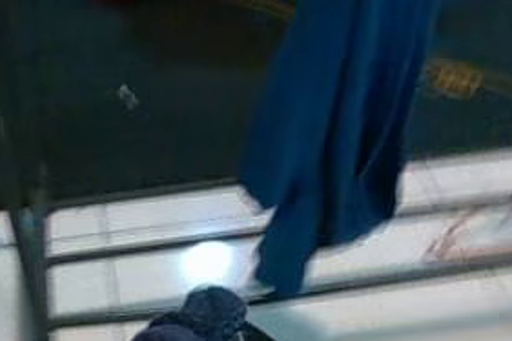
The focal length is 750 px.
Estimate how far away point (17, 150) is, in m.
0.69
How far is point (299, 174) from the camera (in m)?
0.77
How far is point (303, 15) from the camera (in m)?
0.67
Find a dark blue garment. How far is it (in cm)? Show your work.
Location: (325, 144)
Endpoints: (282, 42), (420, 70)
Span in pixels = sqrt((420 - 282)^2 + (70 - 42)^2) = 141 px
True span: about 12.7 cm
Depth = focal length * true span / span in pixels = 750 * 12.7 / 141 = 67.6 cm
